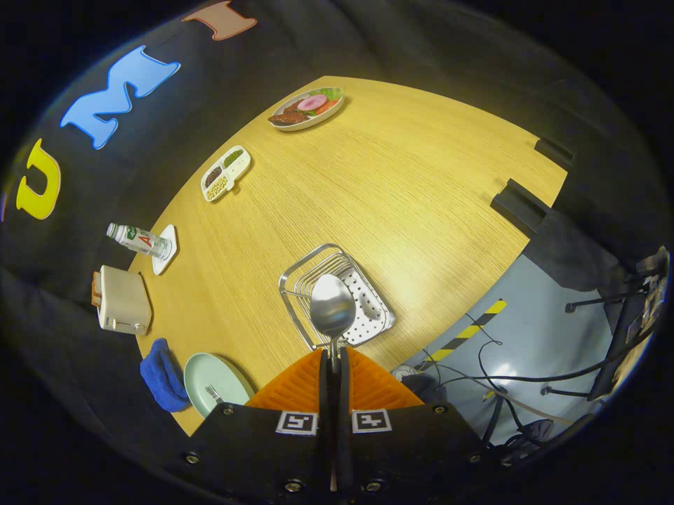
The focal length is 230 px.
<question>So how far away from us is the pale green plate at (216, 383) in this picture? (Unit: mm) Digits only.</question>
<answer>314</answer>
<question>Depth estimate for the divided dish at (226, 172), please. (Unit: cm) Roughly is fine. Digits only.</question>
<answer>53</answer>
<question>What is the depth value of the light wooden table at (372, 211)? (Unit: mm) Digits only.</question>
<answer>329</answer>
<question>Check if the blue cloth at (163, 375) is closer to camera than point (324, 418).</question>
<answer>no</answer>
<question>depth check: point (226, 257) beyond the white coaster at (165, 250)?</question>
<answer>no</answer>
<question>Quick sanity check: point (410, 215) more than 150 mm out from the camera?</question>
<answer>yes</answer>
